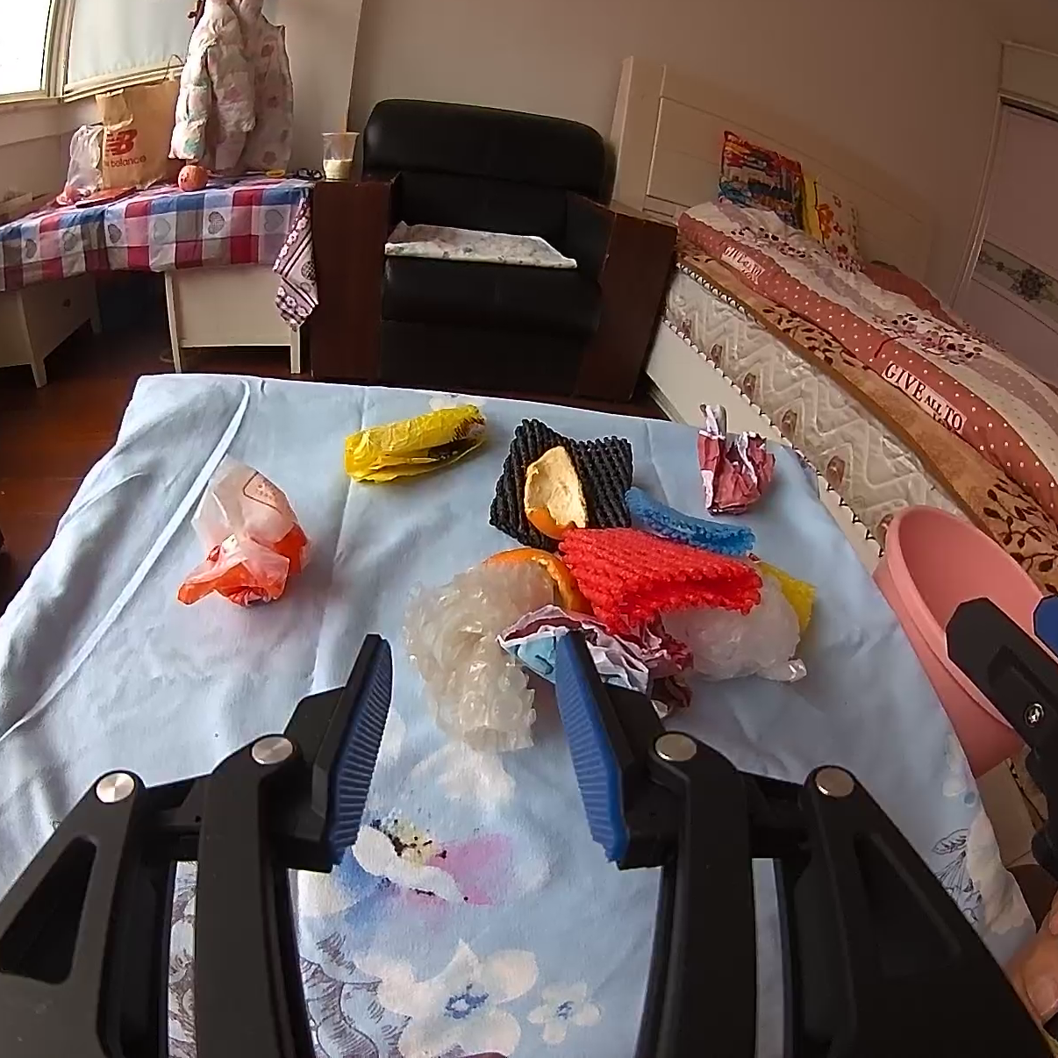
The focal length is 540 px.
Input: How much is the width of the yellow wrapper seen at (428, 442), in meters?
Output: 0.033 m
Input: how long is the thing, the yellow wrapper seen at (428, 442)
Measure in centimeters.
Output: close to 9.2 cm
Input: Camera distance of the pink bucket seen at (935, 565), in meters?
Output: 0.346 m from the camera.
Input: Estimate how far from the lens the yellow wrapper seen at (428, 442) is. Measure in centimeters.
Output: It's roughly 32.7 cm from the lens.
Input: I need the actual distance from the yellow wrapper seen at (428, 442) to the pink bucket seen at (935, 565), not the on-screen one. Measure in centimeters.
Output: Close to 44.1 cm.
